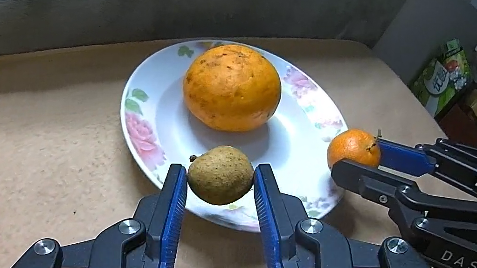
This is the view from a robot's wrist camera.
Q: Which edge of the photo, right or left, is the flowered white plate seen at 162,134 nearer to?
A: left
Q: If the small brownish-green fruit seen at 219,176 were pushed sideways until it fit snugly against the small orange fruit seen at 356,145, which way would it travel in the photo, right or left?
A: right
Q: Trading the positions of the small orange fruit seen at 356,145 and the small brownish-green fruit seen at 219,176, which of them, the small orange fruit seen at 356,145 or the small brownish-green fruit seen at 219,176, moves to the left?
A: the small orange fruit
